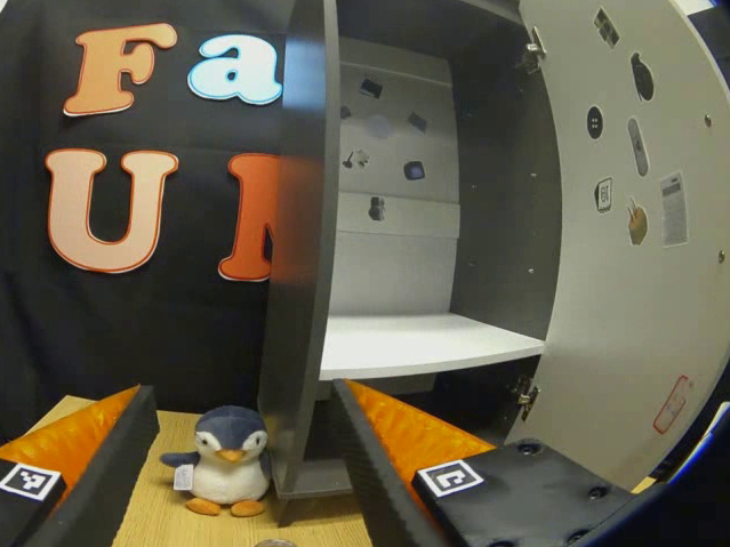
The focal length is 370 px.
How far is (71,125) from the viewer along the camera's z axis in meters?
0.571

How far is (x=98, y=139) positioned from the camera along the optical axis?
60.5cm

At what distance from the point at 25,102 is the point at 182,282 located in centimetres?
69.1

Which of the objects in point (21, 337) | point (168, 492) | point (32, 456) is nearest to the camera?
point (32, 456)

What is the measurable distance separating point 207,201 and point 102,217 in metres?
0.246

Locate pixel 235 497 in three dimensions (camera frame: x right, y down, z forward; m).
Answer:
(-0.149, 0.395, 0.436)

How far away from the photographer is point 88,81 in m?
0.569

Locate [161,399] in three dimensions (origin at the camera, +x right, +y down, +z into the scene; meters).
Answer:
(-0.453, 0.366, 0.736)

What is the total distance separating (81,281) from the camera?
61.9cm

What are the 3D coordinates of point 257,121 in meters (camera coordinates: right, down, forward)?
(-0.229, -0.394, 0.738)

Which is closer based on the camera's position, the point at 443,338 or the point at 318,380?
the point at 318,380

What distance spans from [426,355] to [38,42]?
119.9 centimetres

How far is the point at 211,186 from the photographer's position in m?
0.705

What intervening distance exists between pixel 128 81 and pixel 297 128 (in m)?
0.553

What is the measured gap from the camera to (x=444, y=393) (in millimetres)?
703

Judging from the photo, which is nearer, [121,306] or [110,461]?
[110,461]

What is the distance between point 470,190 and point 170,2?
0.948 meters

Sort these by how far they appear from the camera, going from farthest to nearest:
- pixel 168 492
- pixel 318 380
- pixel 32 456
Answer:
1. pixel 168 492
2. pixel 318 380
3. pixel 32 456

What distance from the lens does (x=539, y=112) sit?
19.42 inches

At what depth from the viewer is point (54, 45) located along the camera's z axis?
50.1 cm

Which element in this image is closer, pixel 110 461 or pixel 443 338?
pixel 110 461

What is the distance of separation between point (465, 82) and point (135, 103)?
0.757m

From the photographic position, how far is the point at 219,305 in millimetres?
747
